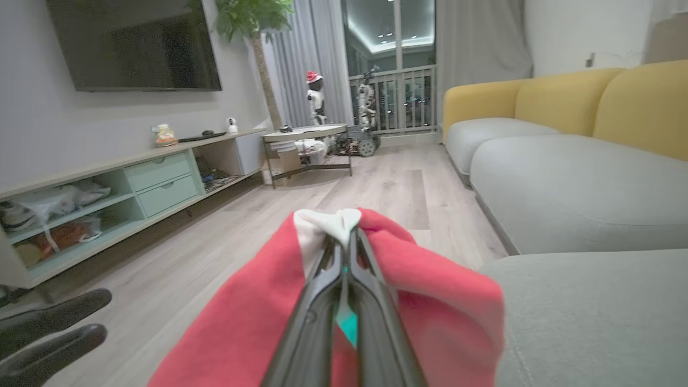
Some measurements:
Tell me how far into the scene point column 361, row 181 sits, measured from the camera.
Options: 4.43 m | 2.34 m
2.34 m
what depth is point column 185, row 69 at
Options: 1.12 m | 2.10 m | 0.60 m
2.10 m
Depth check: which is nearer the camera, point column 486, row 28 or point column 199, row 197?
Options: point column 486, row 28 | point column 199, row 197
point column 199, row 197
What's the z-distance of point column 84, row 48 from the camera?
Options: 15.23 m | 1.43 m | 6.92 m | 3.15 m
1.43 m
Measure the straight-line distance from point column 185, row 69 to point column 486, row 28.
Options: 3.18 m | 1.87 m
3.18 m
